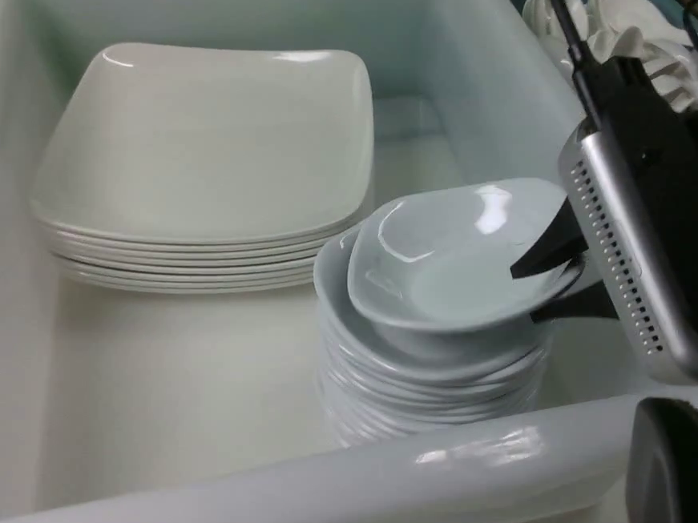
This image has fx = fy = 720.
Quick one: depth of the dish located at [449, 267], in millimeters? ~380 millimeters
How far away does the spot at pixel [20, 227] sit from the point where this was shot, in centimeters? ~50.7 centimeters
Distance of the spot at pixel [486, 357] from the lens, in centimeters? ~34.4 centimeters
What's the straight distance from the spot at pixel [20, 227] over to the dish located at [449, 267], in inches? ~11.8 inches
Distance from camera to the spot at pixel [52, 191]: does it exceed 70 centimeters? No
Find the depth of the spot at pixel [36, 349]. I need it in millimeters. ~491 millimeters
